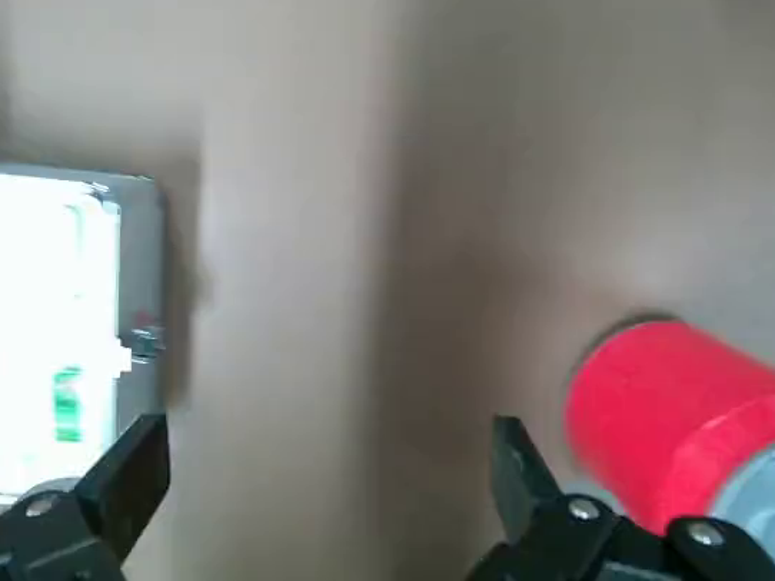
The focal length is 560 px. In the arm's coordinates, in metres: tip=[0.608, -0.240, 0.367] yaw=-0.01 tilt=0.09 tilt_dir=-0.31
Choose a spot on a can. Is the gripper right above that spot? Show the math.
Can: at (682, 424)
Going straight down, the gripper lands at: (327, 240)
Gap right in the picture ≈ 0.259 m
Gap up in the picture ≈ -0.121 m
Picture right, in the arm's axes = (cos(yaw), sin(yaw)) = (cos(-0.01), sin(-0.01)) = (1.000, -0.010)
Picture up, in the arm's axes = (-sin(yaw), cos(yaw)) = (0.010, 1.000)
Move = gap right * picture right + gap up * picture up = 0.259 * (1.000, -0.010) + (-0.121) * (0.010, 1.000) = (0.258, -0.124) m
Goal = tip + move = (0.608, -0.240) + (0.258, -0.124) = (0.866, -0.364) m
Length of the move = sqrt(0.258^2 + (-0.124)^2) = 0.286 m
Lined up (within 0.02 m)? 0.286 >= 0.02, so no
